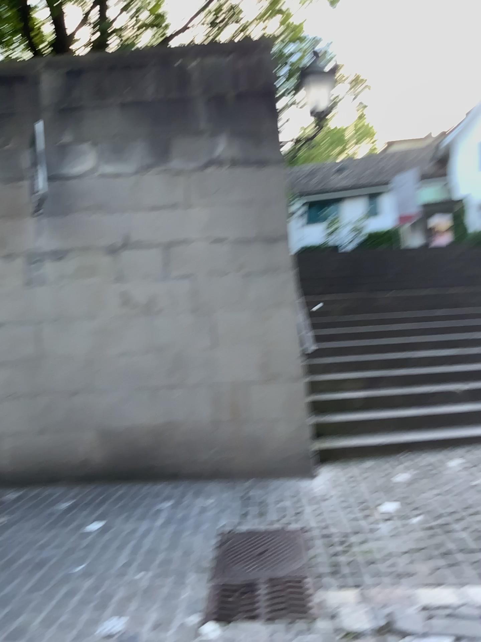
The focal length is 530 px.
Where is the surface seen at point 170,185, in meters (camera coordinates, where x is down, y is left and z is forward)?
(-1.03, 0.55, 4.27)

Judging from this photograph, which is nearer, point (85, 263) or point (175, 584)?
point (175, 584)

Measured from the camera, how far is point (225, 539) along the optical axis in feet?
10.3

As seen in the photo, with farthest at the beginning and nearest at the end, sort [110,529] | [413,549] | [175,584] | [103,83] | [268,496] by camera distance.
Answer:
[103,83], [268,496], [110,529], [413,549], [175,584]

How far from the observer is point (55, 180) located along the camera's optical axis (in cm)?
432

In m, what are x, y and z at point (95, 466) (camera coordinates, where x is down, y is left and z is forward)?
(1.21, 1.14, 4.21)

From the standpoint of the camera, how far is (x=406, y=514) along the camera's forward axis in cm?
335

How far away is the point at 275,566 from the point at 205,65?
3.67 metres

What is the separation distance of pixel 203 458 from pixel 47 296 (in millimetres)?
1798

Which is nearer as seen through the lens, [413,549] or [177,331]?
[413,549]

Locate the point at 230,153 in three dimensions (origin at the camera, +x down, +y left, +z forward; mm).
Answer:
(-1286, 72, 4254)

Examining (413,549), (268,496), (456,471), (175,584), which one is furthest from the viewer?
(456,471)

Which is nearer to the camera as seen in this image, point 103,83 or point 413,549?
point 413,549

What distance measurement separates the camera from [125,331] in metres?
4.25

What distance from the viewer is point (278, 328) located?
4191 millimetres

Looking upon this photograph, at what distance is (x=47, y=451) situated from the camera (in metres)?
4.23

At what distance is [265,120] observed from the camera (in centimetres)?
426

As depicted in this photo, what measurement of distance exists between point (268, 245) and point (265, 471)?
5.82ft

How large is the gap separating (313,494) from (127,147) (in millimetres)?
3023

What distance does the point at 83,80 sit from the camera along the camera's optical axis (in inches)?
171

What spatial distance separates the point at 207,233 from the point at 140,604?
2.67 metres

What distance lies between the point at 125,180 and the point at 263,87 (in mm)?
1333

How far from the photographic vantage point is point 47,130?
4.33 m
